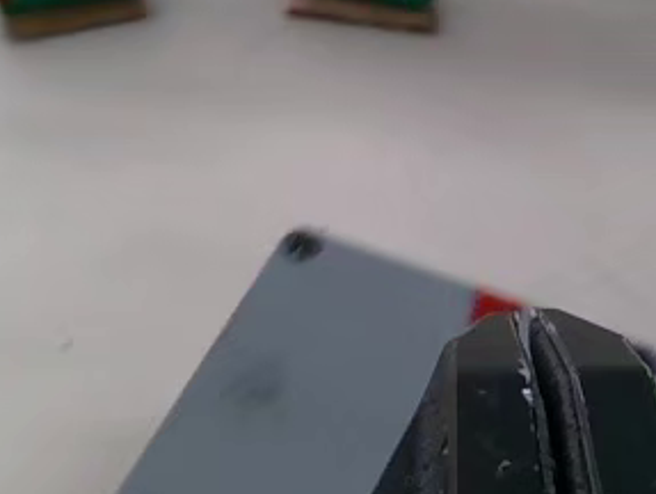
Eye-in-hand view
Depth reading at the spot at pixel [577, 232]? Reply in plain English.
Answer: 236 mm from the camera.
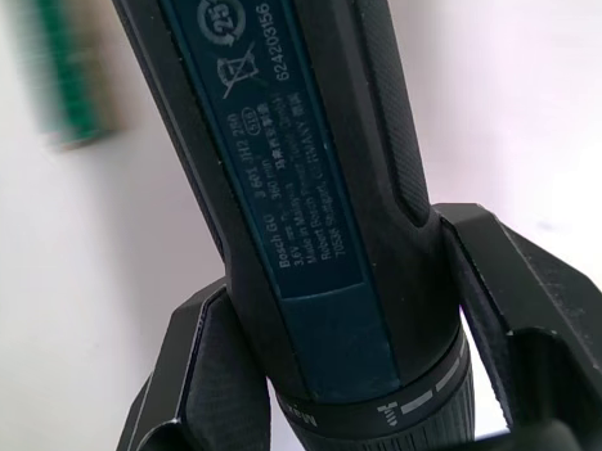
Depth reading at the spot at pixel [225, 21]? Reply in plain English.
Answer: 58 mm from the camera.
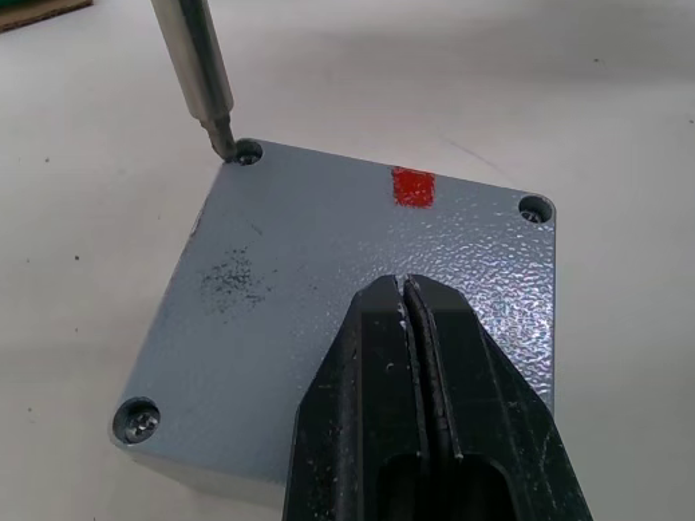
Depth reading at the spot at pixel [217, 137]? Reply in plain English.
Answer: 123 mm from the camera.
